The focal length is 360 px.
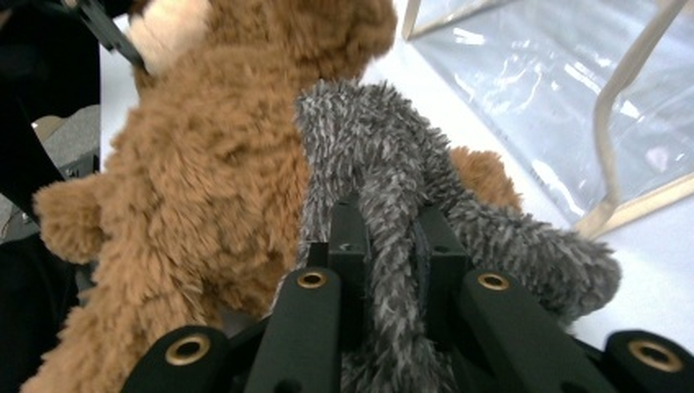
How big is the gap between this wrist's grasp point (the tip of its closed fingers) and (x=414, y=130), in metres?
0.04

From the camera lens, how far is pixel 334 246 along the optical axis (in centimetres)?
7.6

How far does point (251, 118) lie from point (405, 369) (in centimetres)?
11.9

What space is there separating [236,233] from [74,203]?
0.404ft

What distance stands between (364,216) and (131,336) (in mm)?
113

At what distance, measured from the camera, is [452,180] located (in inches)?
4.49

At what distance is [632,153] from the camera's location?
0.748 feet

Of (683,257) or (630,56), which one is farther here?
(683,257)

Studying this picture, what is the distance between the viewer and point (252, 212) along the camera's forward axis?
0.14 metres

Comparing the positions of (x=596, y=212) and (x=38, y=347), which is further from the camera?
(x=38, y=347)

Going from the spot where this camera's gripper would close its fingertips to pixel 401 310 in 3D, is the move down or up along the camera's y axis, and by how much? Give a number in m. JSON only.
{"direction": "down", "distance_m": 0.017}

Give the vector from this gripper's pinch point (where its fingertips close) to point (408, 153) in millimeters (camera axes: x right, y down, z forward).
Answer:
(11, -20, 0)

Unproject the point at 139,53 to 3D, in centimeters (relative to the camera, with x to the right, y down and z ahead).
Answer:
(-12.8, -8.8, 21.8)

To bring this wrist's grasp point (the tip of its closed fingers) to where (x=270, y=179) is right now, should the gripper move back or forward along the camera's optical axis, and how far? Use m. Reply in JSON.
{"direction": "forward", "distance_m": 0.034}

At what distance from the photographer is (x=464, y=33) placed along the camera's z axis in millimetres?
336

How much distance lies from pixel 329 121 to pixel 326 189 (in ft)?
0.10

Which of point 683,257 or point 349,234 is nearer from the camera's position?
point 349,234

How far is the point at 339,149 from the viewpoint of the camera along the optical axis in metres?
0.12

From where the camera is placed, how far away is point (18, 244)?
15.09 inches

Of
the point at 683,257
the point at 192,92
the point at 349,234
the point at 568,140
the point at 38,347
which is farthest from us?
the point at 38,347

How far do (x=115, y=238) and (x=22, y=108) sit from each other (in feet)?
1.35

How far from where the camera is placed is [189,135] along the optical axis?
0.484 ft

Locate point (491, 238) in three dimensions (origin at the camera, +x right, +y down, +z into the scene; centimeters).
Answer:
(3.8, 1.1, 9.3)

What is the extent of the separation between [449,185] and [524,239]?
2.8cm

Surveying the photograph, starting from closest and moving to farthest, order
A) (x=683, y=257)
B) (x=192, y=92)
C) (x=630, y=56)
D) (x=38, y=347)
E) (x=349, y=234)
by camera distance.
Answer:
(x=349, y=234) → (x=630, y=56) → (x=192, y=92) → (x=683, y=257) → (x=38, y=347)

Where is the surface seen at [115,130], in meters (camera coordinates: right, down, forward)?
(-0.220, -0.063, 0.337)

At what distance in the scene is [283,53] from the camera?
176 millimetres
